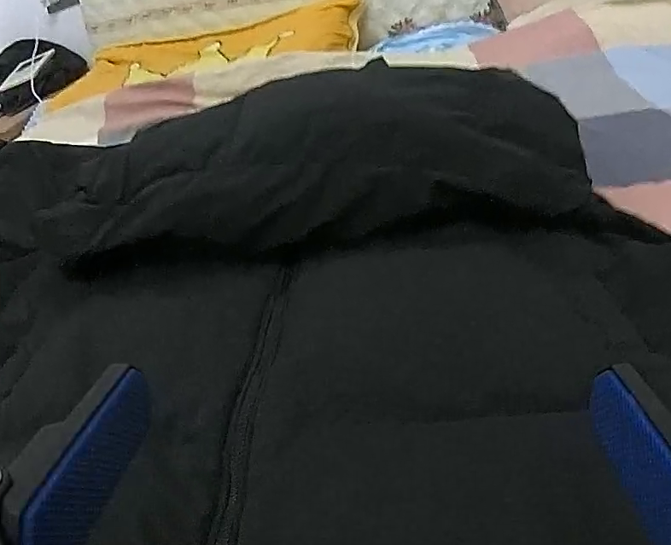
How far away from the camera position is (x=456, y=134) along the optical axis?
1.126 ft

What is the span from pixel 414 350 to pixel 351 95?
203 mm

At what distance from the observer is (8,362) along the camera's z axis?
0.322 metres

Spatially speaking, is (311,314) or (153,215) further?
(153,215)

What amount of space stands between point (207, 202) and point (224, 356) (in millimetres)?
124

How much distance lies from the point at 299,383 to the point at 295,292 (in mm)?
86

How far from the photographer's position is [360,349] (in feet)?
0.838

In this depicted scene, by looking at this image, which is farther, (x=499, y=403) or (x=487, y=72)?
(x=487, y=72)

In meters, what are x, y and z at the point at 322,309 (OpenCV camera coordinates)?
(-0.007, 0.020, 0.292)

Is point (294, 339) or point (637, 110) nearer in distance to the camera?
point (294, 339)

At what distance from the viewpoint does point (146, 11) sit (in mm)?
1044

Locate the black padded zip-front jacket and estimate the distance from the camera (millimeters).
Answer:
(376, 379), 236 millimeters

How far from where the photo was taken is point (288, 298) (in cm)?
31.6

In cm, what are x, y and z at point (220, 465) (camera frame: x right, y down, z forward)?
(-4.9, 8.3, 21.1)

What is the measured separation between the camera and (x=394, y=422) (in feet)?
0.698

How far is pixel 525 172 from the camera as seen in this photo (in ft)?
1.106

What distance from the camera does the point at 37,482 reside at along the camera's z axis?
7.4 cm

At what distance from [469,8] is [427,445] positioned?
970 mm
